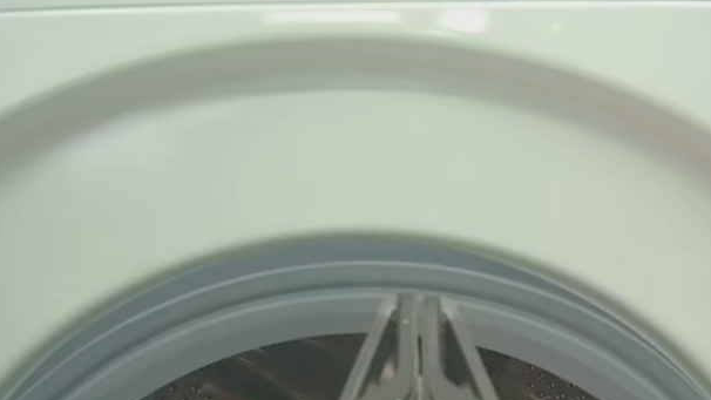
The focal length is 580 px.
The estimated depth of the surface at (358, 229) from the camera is 166 mm.
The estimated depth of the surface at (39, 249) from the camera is 174 mm.
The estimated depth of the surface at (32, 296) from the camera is 174 mm.
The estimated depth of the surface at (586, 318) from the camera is 152 mm.
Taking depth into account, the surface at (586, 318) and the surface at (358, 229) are 70 mm apart.
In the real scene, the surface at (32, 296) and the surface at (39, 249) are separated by 14 mm, point to point.
